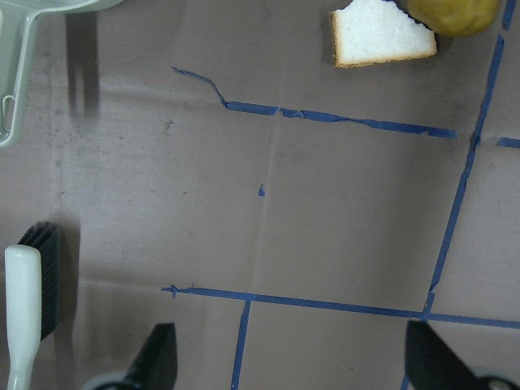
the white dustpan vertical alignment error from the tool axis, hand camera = 203 millimetres up
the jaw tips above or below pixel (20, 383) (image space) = above
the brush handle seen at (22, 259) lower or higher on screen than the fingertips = higher
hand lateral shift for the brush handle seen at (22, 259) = 274 millimetres left
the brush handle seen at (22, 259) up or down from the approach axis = down
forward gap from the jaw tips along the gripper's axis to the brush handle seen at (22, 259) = 247 millimetres
